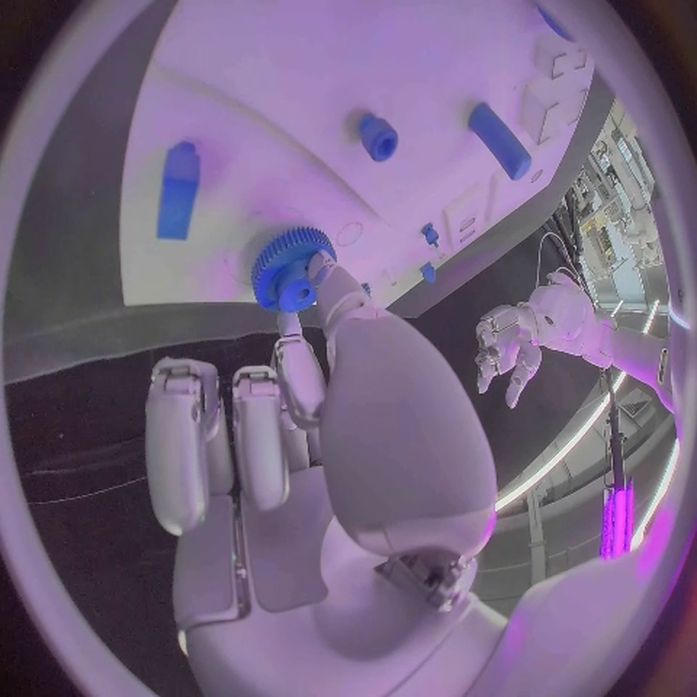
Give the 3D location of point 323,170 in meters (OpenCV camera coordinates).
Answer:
(-0.010, -0.076, 0.088)

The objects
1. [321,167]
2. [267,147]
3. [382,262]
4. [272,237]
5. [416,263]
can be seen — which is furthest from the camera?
[416,263]

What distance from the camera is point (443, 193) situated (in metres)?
0.144

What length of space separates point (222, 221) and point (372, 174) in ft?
0.270

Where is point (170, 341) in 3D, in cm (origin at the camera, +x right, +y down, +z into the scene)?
(-16.1, -0.5, 14.2)

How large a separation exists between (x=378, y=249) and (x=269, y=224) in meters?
0.117

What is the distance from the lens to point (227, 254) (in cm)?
10.4

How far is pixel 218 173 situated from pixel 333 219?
80 mm

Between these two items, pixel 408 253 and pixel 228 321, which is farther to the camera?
pixel 408 253

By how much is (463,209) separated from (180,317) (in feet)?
0.921

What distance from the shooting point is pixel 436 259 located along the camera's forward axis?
0.285 m

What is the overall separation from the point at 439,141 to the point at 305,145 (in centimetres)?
7.7

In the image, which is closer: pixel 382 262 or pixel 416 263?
pixel 382 262

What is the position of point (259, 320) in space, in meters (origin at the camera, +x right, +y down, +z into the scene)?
(-0.090, -0.024, 0.201)

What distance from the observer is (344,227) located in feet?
0.450

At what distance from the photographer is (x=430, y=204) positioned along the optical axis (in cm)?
15.1

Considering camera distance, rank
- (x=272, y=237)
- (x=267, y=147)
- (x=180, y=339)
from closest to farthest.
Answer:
(x=267, y=147) < (x=272, y=237) < (x=180, y=339)

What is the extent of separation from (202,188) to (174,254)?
3.9cm

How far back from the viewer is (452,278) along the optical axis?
45.6 cm

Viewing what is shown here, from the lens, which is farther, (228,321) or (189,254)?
(228,321)

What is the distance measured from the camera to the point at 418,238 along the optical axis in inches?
7.94

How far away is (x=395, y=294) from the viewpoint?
0.349m

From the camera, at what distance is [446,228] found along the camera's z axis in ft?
0.663
